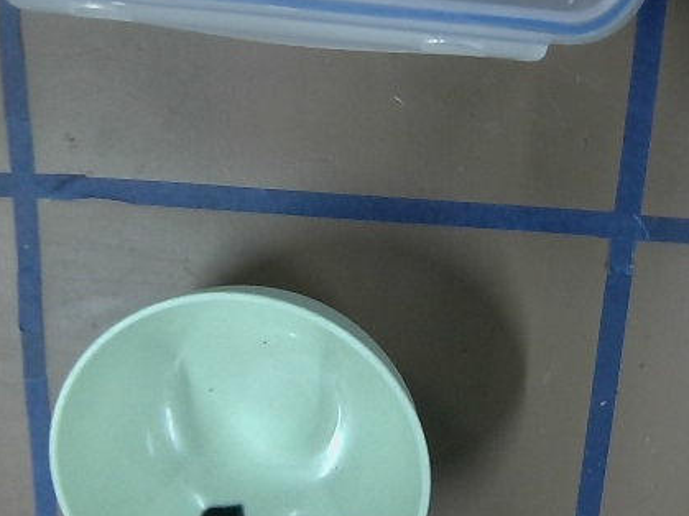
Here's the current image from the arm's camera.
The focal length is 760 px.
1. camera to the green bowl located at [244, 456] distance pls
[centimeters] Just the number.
32.8
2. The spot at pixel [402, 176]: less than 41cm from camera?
yes
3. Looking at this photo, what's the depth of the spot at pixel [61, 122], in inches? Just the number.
12.1
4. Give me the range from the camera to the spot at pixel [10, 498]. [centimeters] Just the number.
35.9
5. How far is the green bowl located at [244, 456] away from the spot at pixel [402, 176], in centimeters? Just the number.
13.6
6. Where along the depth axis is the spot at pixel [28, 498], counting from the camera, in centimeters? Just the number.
35.8
